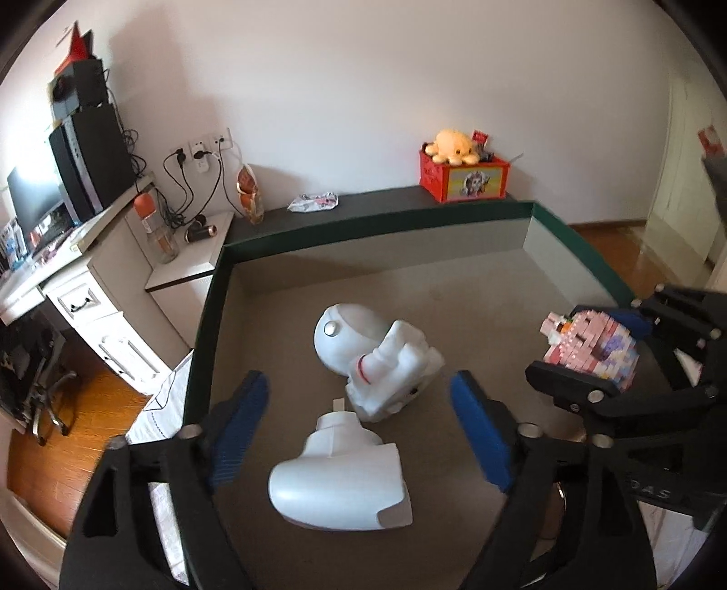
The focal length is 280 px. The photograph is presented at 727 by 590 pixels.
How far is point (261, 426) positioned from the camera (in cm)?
14.5

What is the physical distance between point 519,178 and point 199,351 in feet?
5.059

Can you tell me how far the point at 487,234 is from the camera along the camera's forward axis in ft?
0.751

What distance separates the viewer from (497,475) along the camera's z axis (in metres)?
0.062

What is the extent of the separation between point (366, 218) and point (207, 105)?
991 mm

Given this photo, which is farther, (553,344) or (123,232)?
(123,232)

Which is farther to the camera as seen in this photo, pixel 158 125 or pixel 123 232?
pixel 158 125

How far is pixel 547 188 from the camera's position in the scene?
1.245m

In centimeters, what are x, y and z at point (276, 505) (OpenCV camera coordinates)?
(-3.1, 8.0, 8.3)

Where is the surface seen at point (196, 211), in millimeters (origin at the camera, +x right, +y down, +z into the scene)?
(-662, -361, 984)

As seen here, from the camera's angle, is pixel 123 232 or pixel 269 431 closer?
pixel 269 431

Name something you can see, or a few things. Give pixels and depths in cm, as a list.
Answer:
- snack packet [314, 203]: 101.3 cm
- big green-rimmed box [206, 318]: 14.6 cm
- yellow plush octopus [453, 146]: 85.0 cm

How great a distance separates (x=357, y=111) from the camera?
87.7 cm

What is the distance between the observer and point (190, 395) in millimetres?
110

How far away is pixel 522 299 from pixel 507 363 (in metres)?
0.068

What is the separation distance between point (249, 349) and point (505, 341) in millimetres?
179

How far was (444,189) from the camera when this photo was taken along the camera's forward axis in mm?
947

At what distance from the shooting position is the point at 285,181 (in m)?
1.015
